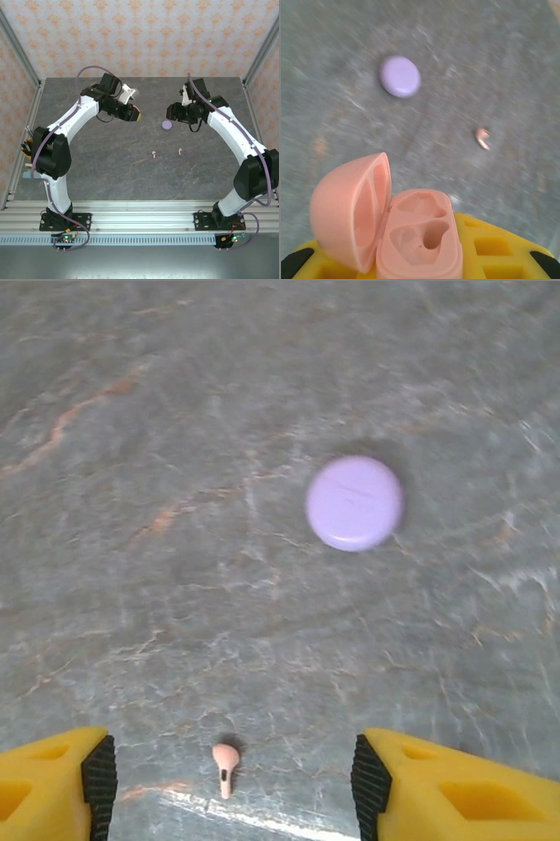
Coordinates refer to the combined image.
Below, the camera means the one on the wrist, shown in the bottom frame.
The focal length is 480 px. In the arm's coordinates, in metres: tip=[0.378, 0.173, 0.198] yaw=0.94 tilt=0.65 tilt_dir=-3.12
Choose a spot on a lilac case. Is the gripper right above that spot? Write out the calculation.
Lilac case: pixel (355, 503)
Spot straight below the gripper: (375, 649)
Gap right in the picture ~ -0.006 m
Gap up in the picture ~ 0.076 m
Picture right, in the arm's axes = (cos(yaw), sin(yaw)) = (cos(0.94), sin(0.94)) = (0.590, 0.808)
Picture up, in the arm's axes = (-sin(yaw), cos(yaw)) = (-0.808, 0.590)
Move = gap right * picture right + gap up * picture up = -0.006 * (0.590, 0.808) + 0.076 * (-0.808, 0.590) = (-0.065, 0.040) m
New position = tip + move = (0.378, 0.173) + (-0.065, 0.040) = (0.313, 0.213) m
Distance to move = sqrt((-0.065)**2 + 0.040**2) = 0.076 m
Lined up (within 0.02 m)? 0.076 >= 0.02, so no
